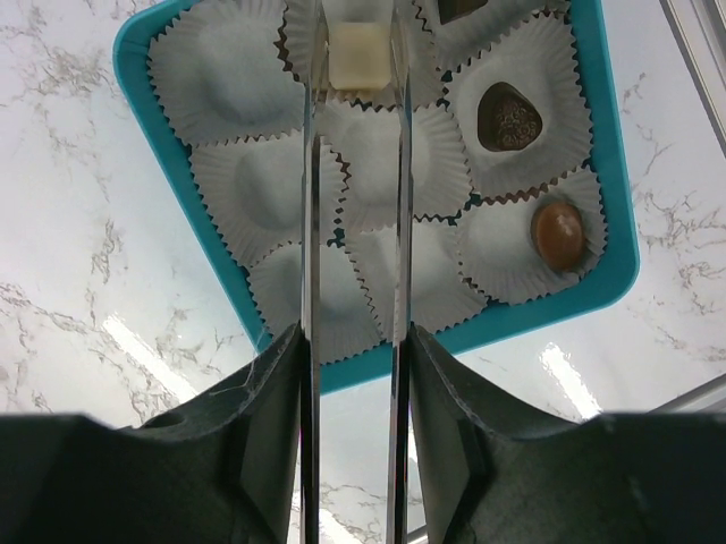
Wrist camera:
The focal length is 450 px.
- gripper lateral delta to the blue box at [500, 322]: right by 7.4cm
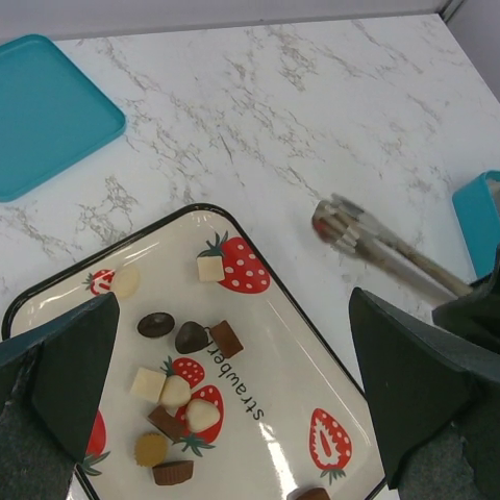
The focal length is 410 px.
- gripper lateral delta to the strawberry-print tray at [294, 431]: right by 6.0cm
